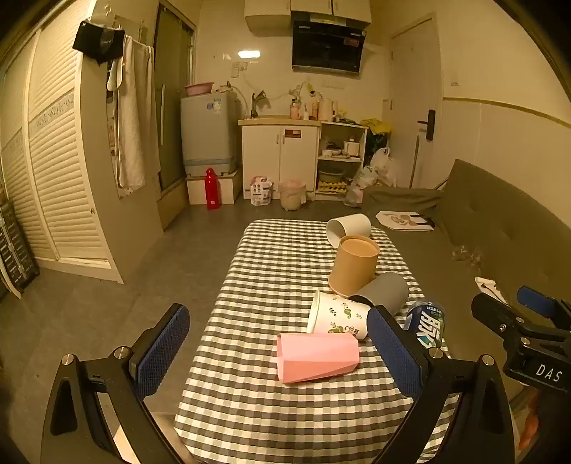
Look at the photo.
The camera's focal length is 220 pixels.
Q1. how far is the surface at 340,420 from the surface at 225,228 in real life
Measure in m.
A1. Approx. 1.59m.

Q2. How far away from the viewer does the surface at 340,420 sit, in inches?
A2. Approx. 7in.

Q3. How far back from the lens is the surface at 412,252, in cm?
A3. Approx. 86cm.

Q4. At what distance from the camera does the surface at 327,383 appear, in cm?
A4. Approx. 24cm.

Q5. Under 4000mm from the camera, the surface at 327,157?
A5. Yep.

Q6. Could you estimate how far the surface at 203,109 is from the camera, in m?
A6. Approx. 1.59m.

